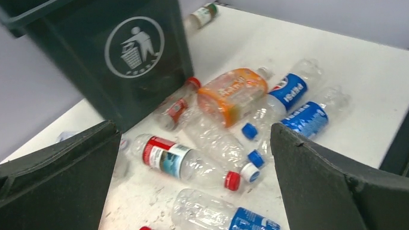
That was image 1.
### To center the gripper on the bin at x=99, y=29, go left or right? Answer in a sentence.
For alignment with the bin at x=99, y=29, the direction of travel is left.

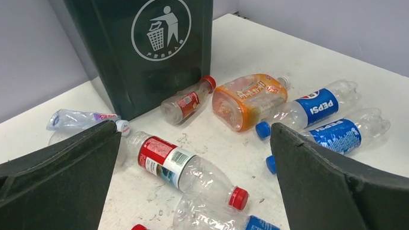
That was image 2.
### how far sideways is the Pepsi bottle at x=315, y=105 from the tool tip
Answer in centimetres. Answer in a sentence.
Seen from the wrist camera, the Pepsi bottle at x=315, y=105 is offset from the fingertips by 22.5cm right.

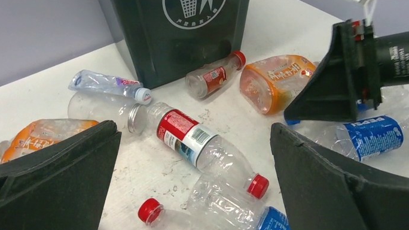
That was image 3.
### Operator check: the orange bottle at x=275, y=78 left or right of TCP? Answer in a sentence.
Relative to the end effector, the orange bottle at x=275, y=78 falls on the right.

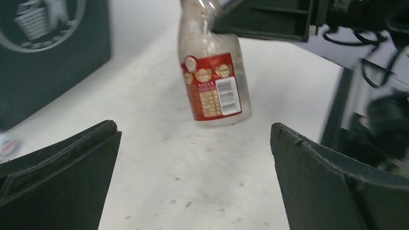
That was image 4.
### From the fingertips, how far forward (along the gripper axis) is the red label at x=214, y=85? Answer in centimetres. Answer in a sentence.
The fingertips would come level with the red label at x=214, y=85 after a forward move of 7.0cm.

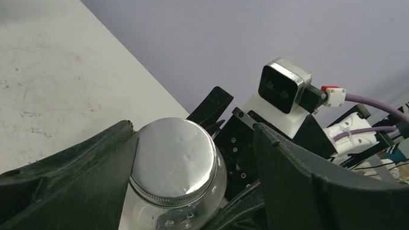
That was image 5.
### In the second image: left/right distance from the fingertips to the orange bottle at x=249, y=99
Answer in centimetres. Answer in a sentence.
The side-to-side move that centers the gripper on the orange bottle at x=249, y=99 is 10.1cm right.

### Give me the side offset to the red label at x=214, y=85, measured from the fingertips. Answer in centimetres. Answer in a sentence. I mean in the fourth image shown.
To line the gripper up with the red label at x=214, y=85, it needs to move 1.5cm right.

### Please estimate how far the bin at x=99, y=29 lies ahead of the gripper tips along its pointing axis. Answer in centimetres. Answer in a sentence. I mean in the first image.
The along-axis distance from the fingertips to the bin at x=99, y=29 works out to 29.0cm.

